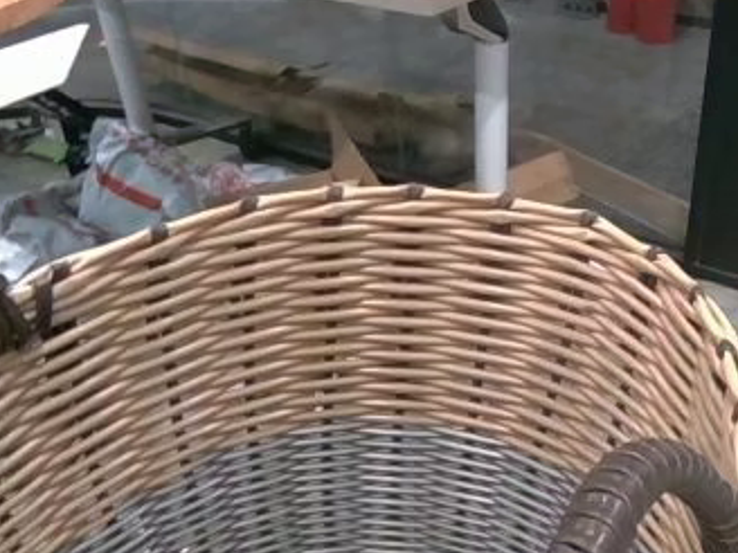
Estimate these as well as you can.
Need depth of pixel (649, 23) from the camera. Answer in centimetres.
About 181.0 centimetres.
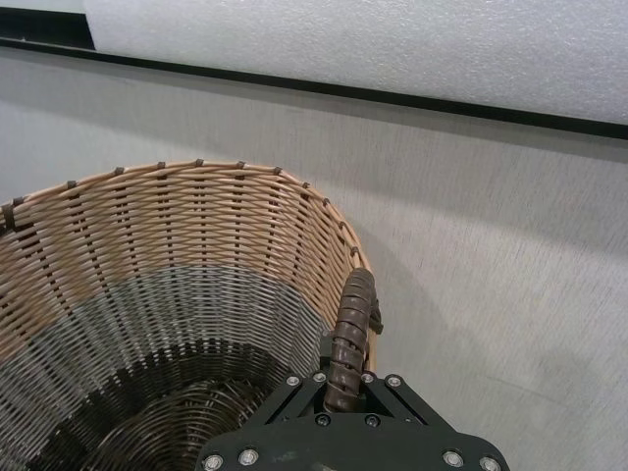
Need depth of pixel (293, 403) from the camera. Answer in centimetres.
About 13.2 centimetres.
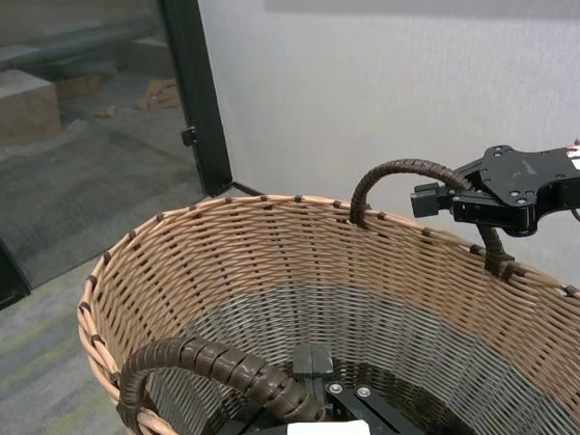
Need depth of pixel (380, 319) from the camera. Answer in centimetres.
About 45.3 centimetres.
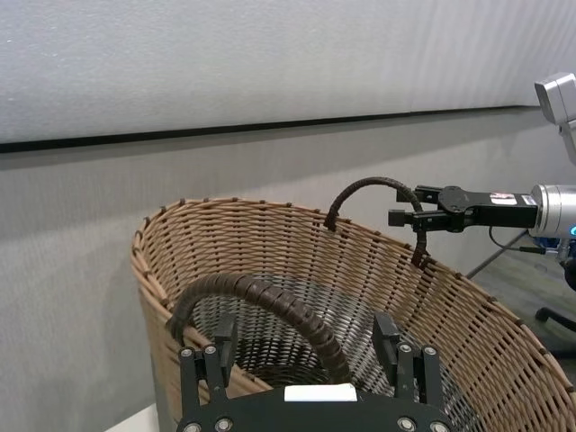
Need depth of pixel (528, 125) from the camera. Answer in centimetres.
About 168.7 centimetres.
